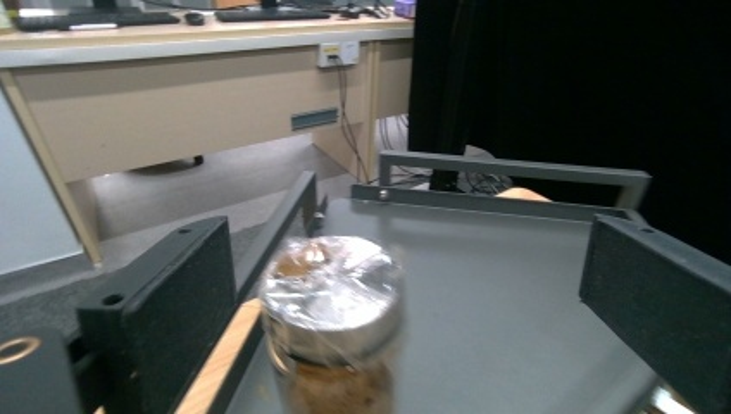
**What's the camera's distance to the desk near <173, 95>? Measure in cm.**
141.4

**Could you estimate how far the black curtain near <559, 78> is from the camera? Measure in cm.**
106.7

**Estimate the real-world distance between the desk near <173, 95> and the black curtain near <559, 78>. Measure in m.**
1.333

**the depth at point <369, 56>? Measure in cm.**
169.1

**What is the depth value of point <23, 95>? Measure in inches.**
47.4

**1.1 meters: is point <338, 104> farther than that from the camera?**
Yep.

